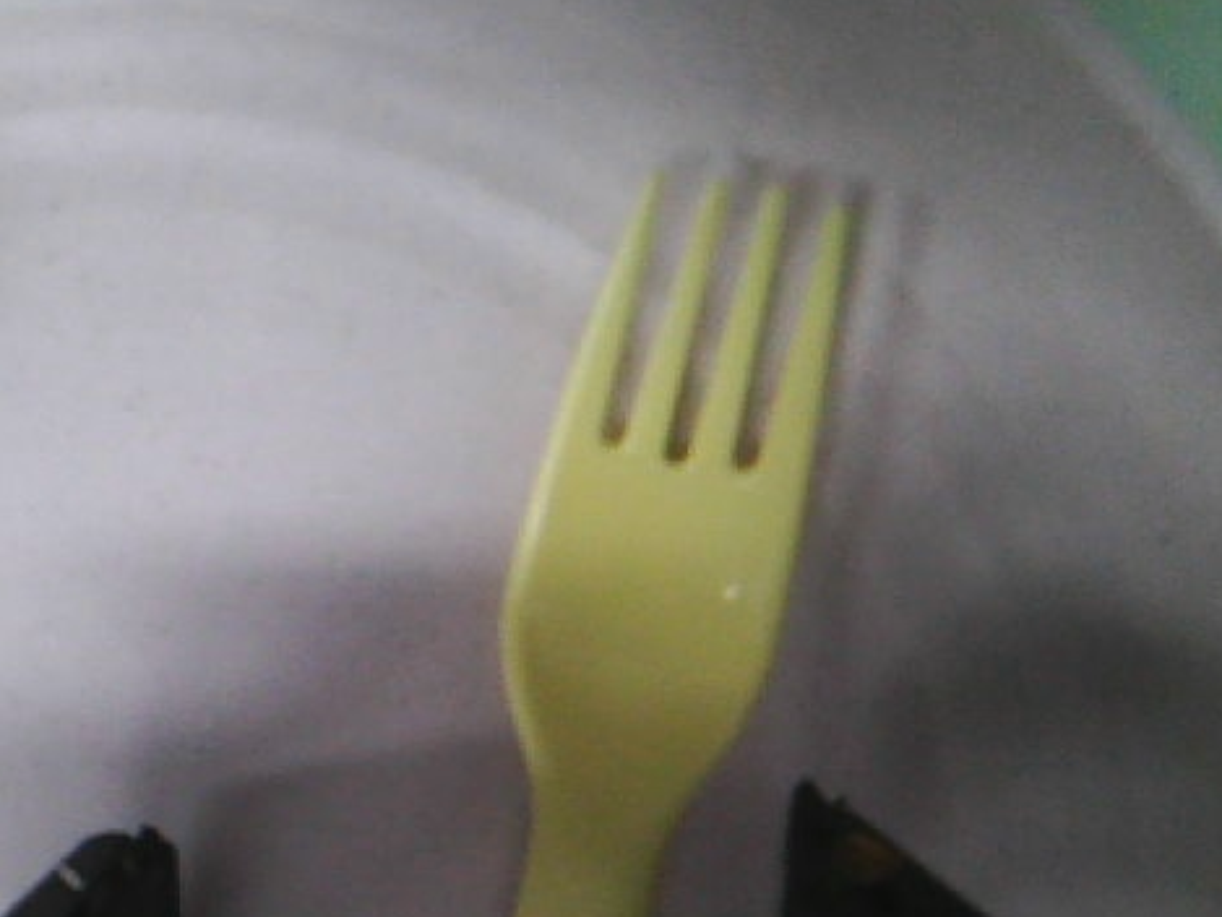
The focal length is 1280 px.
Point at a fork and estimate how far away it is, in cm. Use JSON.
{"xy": [650, 574], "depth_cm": 11.6}
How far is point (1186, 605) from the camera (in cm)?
11.2
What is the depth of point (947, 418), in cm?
11.8
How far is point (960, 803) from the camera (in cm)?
12.4
